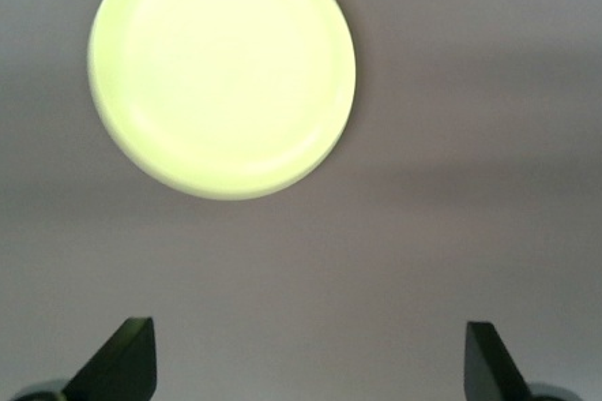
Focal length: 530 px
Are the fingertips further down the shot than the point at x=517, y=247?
Yes.
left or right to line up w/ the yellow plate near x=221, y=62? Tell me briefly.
Going by the photo, left.
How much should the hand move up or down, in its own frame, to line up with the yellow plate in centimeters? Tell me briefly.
Looks like 9 cm up.
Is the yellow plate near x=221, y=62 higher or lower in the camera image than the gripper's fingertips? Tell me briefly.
In the camera image, the yellow plate near x=221, y=62 appears higher than the gripper's fingertips.
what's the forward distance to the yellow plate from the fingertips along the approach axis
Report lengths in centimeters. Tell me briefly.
23 cm forward.
